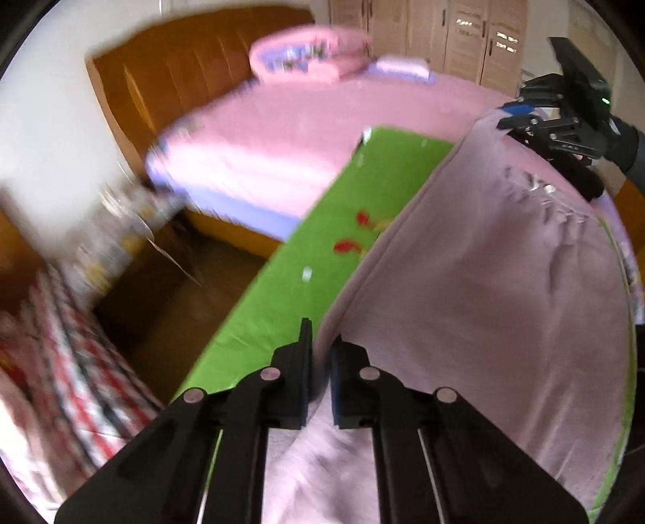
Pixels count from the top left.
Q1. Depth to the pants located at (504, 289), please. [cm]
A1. 17.0 cm

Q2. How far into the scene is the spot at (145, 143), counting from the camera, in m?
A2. 0.797 m

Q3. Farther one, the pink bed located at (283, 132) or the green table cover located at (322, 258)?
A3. the pink bed

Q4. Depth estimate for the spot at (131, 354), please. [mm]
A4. 766 mm

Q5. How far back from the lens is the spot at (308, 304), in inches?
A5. 9.1 in

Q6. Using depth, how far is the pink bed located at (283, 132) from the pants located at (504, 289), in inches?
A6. 27.1 in

